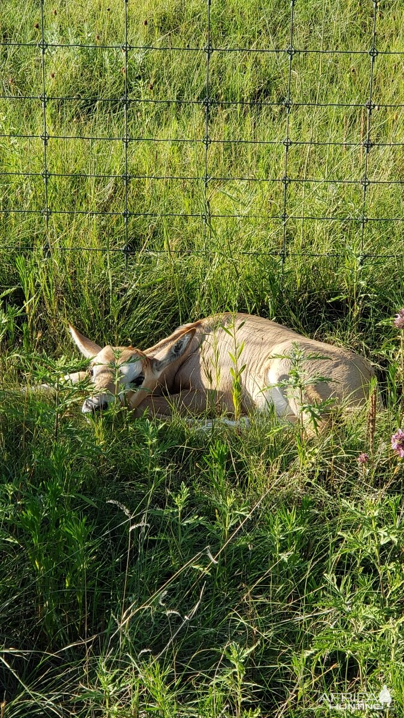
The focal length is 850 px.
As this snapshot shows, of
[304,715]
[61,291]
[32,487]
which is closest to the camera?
[304,715]

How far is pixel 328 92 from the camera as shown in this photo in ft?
25.0

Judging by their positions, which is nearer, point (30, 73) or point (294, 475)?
point (294, 475)

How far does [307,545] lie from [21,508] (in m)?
1.23

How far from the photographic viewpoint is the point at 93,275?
5.52 metres

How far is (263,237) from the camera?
19.0 feet

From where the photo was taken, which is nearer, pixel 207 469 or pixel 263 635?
pixel 263 635

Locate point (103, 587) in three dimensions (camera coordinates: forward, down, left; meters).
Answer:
(3.46, 0.92, 0.40)

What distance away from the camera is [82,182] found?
20.9 feet

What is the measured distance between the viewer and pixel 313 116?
23.7 feet

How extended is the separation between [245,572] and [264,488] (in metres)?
0.49

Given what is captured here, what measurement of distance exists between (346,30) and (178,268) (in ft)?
14.2

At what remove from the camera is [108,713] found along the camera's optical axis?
2887mm

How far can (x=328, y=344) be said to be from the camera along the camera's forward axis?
5066 mm

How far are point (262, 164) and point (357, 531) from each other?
12.2ft

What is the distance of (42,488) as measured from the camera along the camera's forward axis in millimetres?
3820

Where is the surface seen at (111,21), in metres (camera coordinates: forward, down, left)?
(8.53, -3.38, 0.91)

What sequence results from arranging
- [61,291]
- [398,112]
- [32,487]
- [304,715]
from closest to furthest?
[304,715], [32,487], [61,291], [398,112]

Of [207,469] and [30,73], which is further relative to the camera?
[30,73]

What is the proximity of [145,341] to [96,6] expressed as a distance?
4.84 metres

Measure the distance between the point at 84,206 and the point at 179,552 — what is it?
3.25 meters

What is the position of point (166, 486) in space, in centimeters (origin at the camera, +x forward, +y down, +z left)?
(402, 60, 17)

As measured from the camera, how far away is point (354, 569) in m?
3.51
